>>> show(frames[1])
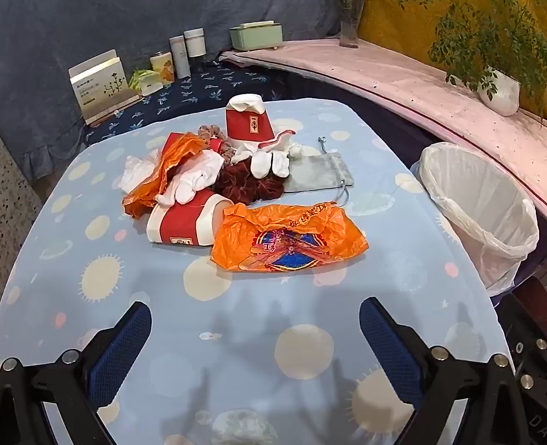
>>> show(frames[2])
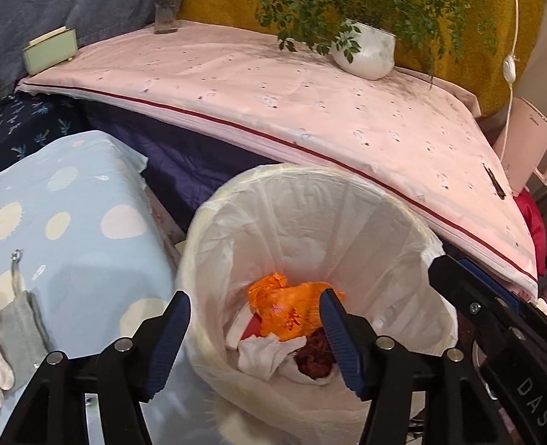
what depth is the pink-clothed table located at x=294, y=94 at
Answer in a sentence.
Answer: The depth at the pink-clothed table located at x=294, y=94 is 36.6 cm.
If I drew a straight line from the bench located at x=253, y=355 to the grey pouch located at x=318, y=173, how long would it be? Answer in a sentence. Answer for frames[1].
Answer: The estimated distance from the grey pouch located at x=318, y=173 to the bench located at x=253, y=355 is 24.2 cm.
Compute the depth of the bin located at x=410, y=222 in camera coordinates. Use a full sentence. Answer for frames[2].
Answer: The camera's distance to the bin located at x=410, y=222 comes out to 24.9 cm.
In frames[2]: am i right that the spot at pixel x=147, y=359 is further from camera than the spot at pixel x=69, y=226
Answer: no
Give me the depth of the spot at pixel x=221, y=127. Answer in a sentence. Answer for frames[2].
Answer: From where the picture was taken, the spot at pixel x=221, y=127 is about 29.4 cm away.
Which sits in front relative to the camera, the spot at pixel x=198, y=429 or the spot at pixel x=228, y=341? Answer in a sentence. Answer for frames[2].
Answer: Measured from the camera, the closer of the spot at pixel x=198, y=429 and the spot at pixel x=228, y=341 is the spot at pixel x=198, y=429.
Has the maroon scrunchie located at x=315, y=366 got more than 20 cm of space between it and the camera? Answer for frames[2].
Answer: yes
